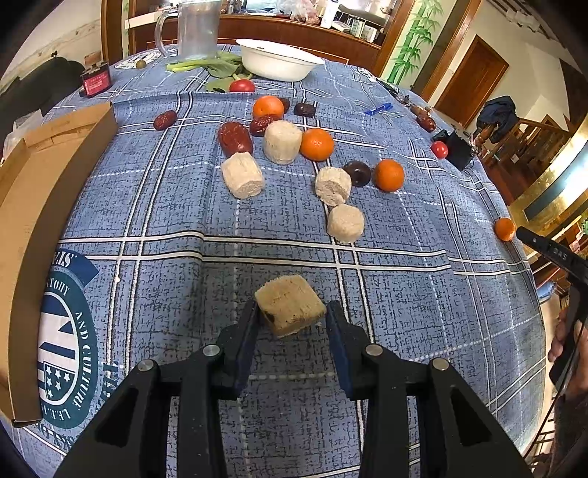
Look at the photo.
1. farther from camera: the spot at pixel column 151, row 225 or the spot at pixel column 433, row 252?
the spot at pixel column 433, row 252
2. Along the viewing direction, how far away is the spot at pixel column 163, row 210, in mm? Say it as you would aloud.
one hundred forty-five millimetres
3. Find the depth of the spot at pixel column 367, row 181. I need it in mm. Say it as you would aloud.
one hundred ninety-five millimetres
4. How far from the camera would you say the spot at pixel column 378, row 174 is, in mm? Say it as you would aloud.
one hundred ninety-seven millimetres
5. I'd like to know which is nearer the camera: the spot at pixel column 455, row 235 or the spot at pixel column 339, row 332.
the spot at pixel column 339, row 332
